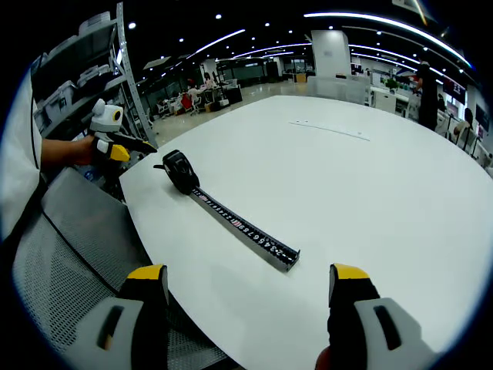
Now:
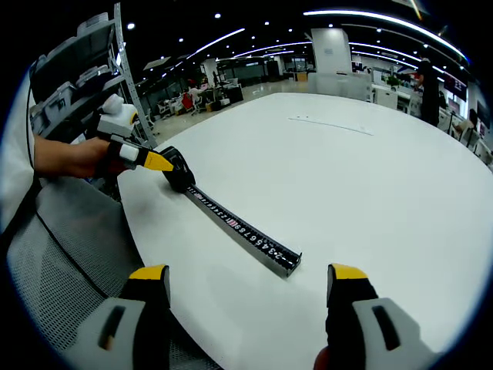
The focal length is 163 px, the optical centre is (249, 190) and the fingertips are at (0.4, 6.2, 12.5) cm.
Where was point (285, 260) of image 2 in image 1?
[285, 256]
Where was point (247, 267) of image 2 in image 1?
[249, 263]
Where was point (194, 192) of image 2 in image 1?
[199, 194]
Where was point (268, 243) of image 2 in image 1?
[270, 242]
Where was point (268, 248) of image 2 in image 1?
[270, 246]
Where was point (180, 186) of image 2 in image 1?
[185, 188]
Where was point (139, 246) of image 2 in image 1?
[146, 244]
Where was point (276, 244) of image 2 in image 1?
[277, 243]
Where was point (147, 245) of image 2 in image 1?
[153, 244]
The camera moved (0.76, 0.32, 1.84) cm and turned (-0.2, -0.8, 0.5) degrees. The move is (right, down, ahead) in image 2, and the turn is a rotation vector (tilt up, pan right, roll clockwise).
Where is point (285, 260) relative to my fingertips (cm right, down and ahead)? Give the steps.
In image 1: (285, 256)
Lens distortion: small
Corrected for the turn = (285, 256) rotated by (0.2, 0.8, -0.5) degrees = (288, 255)
Disparity in y = 255 - 260 = -5 px, too small to triangulate
Depth by eye ≈ 16.0 cm
Right of the camera ≈ 3.9 cm
Down from the camera ≈ 7.4 cm
Offset = (right, down, depth) - fingertips = (3.9, 7.4, 16.0) - (0.4, 6.2, 12.5) = (3.5, 1.2, 3.5) cm
Would the fingertips close on that exact spot? no
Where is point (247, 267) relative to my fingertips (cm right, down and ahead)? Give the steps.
In image 1: (249, 263)
Lens distortion: small
Corrected for the turn = (249, 263) rotated by (0.2, 0.8, -0.5) degrees = (252, 262)
Disparity in x = 252 - 247 = 5 px, too small to triangulate
Depth by eye ≈ 17.6 cm
Right of the camera ≈ -0.2 cm
Down from the camera ≈ 8.9 cm
Offset = (right, down, depth) - fingertips = (-0.2, 8.9, 17.6) - (0.4, 6.2, 12.5) = (-0.6, 2.7, 5.1) cm
Would the fingertips close on that exact spot? no
